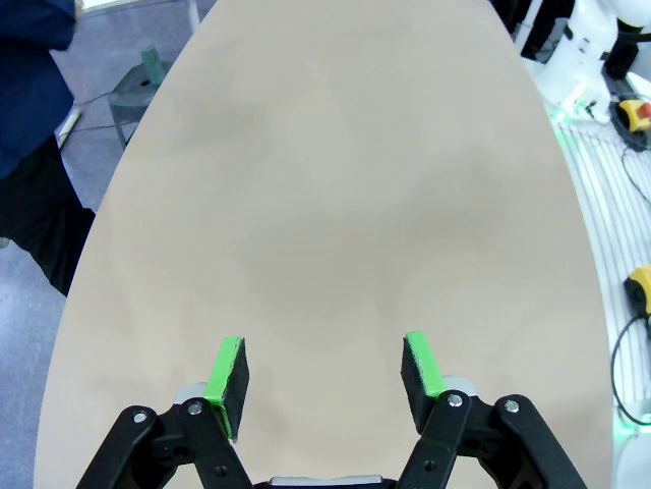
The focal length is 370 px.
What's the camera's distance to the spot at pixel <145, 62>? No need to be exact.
1.08 m

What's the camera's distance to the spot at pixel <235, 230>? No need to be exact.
0.37 m

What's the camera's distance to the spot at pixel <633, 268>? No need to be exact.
0.52 m

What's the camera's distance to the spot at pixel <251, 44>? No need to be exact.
0.53 m

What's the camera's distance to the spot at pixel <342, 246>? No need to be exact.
0.37 m

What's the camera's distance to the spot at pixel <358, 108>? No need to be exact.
0.46 m

